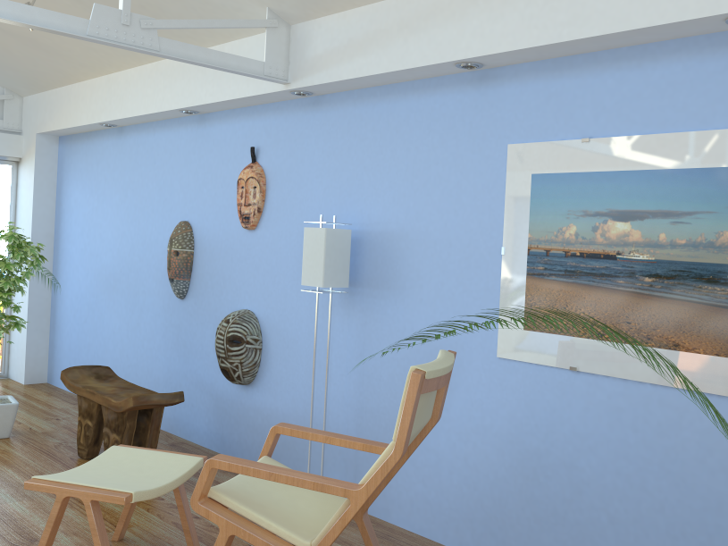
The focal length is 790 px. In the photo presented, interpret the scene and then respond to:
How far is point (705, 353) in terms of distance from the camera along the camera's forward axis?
9.23 feet

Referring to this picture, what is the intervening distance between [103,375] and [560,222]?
10.6 ft

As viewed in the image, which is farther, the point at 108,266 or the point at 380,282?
the point at 108,266

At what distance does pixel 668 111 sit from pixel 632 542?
1.64 meters

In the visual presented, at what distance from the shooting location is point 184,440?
17.7 ft

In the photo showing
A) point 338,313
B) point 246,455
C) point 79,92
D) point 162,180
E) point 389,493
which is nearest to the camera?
point 389,493

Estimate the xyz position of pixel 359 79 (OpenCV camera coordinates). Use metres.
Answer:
(-0.02, -0.97, 3.95)

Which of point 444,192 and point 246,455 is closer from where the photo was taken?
point 444,192

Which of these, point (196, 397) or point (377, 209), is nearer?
point (377, 209)

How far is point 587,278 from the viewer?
10.4 ft

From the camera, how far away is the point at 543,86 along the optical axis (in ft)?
10.9

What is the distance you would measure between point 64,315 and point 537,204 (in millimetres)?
4919

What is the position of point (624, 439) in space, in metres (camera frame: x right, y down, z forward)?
(1.00, 0.64, 3.05)

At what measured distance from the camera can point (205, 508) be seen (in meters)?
2.80

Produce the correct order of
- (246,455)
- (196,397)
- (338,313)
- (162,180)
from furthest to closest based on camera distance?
(162,180) > (196,397) > (246,455) > (338,313)

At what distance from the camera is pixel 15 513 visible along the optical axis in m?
3.88

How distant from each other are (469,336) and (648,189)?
3.50 feet

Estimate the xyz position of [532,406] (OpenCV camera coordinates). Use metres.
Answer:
(0.72, 0.56, 3.36)

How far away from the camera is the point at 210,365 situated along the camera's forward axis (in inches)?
205

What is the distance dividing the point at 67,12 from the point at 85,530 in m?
3.24

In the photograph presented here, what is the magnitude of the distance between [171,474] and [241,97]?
2.30 m

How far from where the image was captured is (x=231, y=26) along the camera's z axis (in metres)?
4.04

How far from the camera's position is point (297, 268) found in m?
4.55
